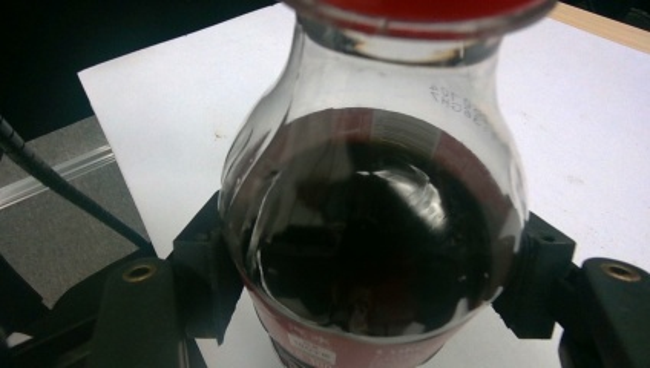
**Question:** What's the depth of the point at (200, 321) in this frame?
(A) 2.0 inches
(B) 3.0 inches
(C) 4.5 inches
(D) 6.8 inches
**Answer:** (B)

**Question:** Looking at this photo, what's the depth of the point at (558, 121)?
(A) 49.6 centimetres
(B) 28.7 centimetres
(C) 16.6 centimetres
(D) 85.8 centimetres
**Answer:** (B)

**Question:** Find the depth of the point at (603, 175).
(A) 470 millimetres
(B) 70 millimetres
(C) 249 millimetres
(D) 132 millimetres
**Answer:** (C)

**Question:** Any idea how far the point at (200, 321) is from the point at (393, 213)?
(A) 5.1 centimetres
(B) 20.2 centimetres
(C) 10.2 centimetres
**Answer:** (A)

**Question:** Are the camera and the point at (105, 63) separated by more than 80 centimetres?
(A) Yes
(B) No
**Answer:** (B)

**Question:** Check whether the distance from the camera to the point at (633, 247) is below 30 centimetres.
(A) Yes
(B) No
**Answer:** (A)

